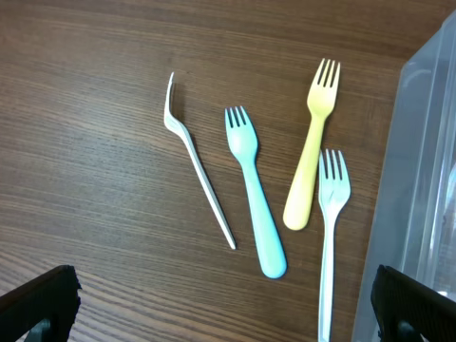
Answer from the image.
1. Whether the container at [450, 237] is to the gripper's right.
Yes
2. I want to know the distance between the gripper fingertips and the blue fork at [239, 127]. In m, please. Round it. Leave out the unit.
0.20
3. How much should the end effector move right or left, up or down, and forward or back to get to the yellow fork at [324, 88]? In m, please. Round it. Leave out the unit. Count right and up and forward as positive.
(+0.09, +0.02, +0.22)
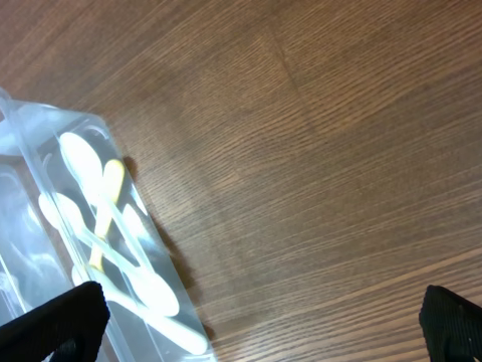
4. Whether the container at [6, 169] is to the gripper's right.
No
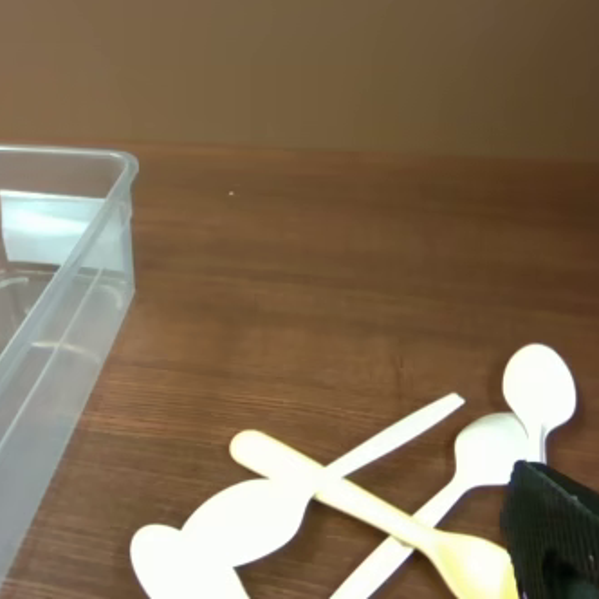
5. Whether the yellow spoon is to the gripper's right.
Yes
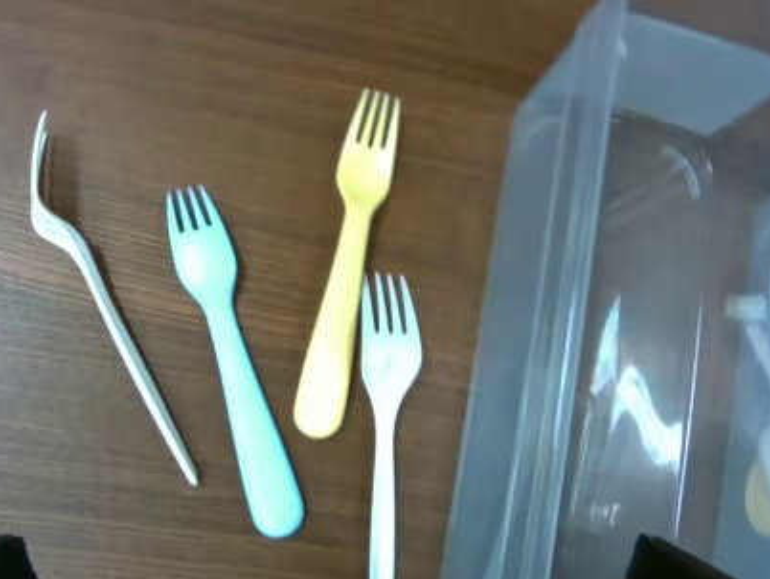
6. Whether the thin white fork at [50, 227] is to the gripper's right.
No
